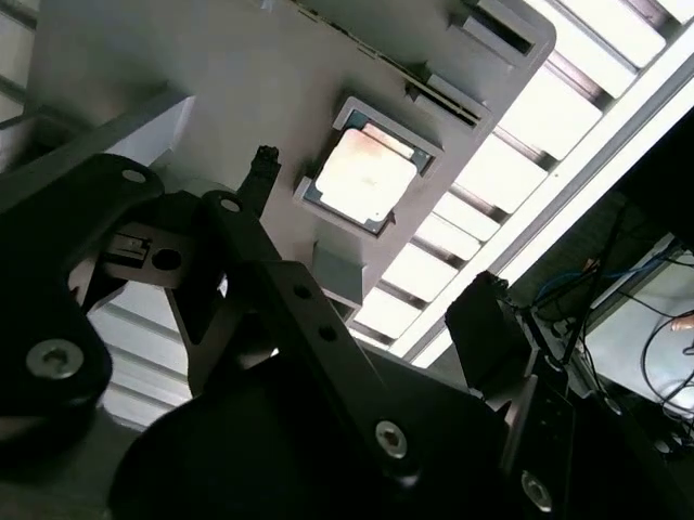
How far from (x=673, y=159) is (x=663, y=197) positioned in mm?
97

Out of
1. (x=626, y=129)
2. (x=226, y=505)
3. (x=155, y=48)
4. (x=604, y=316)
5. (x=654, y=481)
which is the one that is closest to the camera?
(x=226, y=505)

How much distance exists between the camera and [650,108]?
0.22 metres

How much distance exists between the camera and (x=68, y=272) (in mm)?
68

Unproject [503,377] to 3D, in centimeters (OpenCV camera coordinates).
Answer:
(4.4, 3.3, 11.9)

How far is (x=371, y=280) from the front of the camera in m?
0.28

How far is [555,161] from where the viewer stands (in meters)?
0.24

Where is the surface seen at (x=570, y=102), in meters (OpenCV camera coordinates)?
(0.118, -0.081, 0.222)

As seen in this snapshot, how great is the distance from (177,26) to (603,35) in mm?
204

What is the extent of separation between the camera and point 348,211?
23.6 cm

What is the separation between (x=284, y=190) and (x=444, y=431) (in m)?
0.19

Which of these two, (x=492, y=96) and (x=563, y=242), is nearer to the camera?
(x=492, y=96)

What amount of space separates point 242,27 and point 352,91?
0.06 meters

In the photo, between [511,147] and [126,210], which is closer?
[126,210]

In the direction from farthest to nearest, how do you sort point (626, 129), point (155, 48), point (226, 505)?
point (626, 129) > point (155, 48) > point (226, 505)

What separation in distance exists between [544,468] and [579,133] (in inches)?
8.31

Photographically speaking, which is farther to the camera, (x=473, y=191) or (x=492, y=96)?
(x=473, y=191)

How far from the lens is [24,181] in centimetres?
11.4

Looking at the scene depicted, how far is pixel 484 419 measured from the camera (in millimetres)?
85

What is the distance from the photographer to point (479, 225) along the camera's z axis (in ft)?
0.86

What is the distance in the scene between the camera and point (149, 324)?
312 millimetres

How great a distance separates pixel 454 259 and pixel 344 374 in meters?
0.22

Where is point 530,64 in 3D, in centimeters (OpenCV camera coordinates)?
(8.0, -8.4, 18.4)
